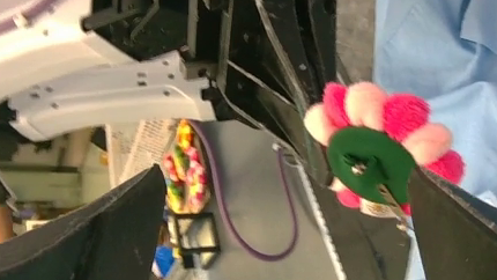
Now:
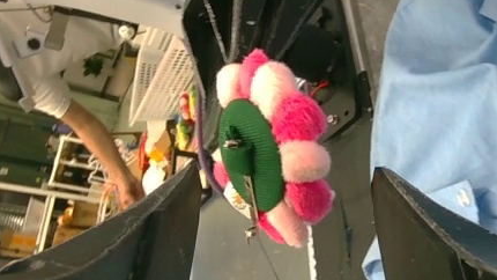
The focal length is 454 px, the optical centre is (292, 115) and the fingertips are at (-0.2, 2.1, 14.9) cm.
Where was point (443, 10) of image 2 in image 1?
[425, 40]
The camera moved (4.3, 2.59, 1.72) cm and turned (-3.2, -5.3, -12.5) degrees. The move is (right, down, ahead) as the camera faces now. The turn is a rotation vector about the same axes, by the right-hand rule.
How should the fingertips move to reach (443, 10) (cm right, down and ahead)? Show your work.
In image 1: (425, 40)
Lens distortion: small
Corrected for the turn = (425, 40) rotated by (3.2, 5.3, 12.5) degrees = (490, 48)
Disparity in x = 490 - 443 = 47 px
Pixels from centre = 490 - 292 = 198 px
Depth = (focal length · move right - pixels from centre · move ahead) / disparity = (454 · 4.3 - 198 · 1.72) / 47 = (1952.2 - 340.56) / 47 = 1611.64 / 47 = 34.3 cm
Right of the camera = (x - centre x) · depth / focal length = (443 - 292) · 34.3 / 454 = 11.4 cm
Down from the camera = (y - centre y) · depth / focal length = (10 - 115) · 34.3 / 454 = -7.9 cm
Offset = (right, down, depth) - fingertips = (11.4, -7.9, 34.3) - (-0.2, 2.1, 14.9) = (11.6, -10.0, 19.4) cm
If I closed now, would that point be between the fingertips? no
